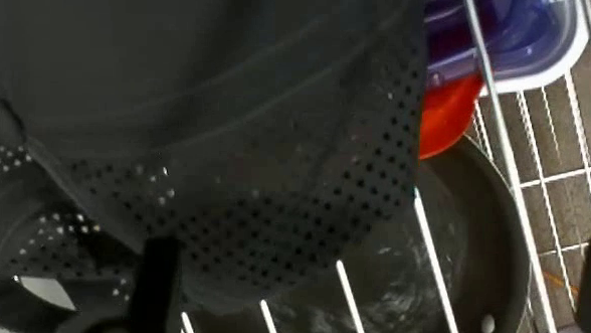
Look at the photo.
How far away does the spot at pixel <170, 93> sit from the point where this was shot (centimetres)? Depth: 15.8 centimetres.
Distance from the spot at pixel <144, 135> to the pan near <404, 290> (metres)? Straight line: 0.446 metres.
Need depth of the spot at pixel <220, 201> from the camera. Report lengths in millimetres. It's 176 millimetres away.
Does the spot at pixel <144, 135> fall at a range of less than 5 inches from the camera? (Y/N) N.
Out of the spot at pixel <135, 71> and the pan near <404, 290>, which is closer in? The spot at pixel <135, 71> is in front.
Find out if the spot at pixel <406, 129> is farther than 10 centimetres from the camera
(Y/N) Y.
